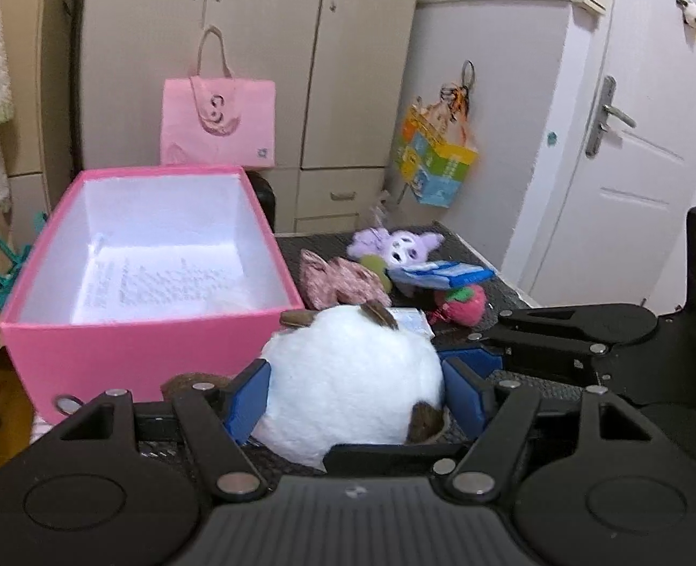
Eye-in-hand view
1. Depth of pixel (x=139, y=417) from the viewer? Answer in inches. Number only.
3.5
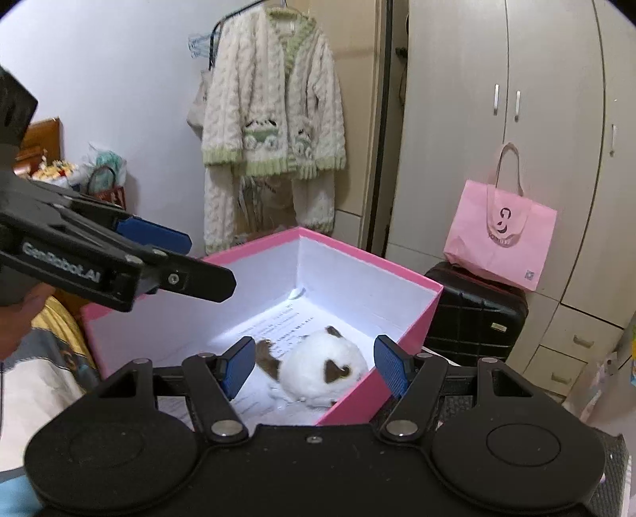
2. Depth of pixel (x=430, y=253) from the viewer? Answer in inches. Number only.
39.3
